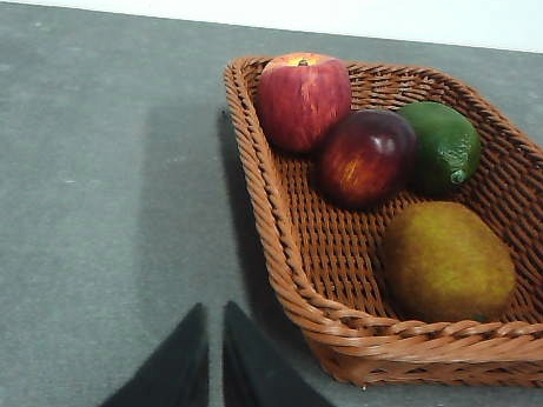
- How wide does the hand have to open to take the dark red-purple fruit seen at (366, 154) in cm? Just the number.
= 6.7
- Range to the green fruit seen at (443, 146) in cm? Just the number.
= 34.8
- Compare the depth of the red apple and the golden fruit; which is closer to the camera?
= golden fruit
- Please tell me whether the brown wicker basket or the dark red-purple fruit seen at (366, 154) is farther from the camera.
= dark red-purple fruit
